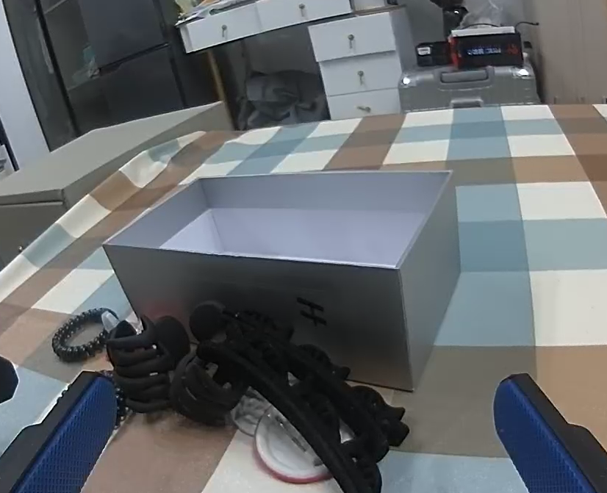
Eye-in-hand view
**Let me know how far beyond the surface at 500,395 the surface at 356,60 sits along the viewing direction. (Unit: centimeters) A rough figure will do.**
approximately 158 centimetres

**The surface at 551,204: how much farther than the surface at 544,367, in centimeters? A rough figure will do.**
approximately 12 centimetres

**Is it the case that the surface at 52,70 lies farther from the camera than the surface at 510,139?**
yes

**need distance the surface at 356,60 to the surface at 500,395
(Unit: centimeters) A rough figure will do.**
approximately 177 centimetres

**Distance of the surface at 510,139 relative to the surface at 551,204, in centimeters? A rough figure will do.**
approximately 15 centimetres

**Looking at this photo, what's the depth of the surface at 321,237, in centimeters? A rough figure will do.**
approximately 30 centimetres

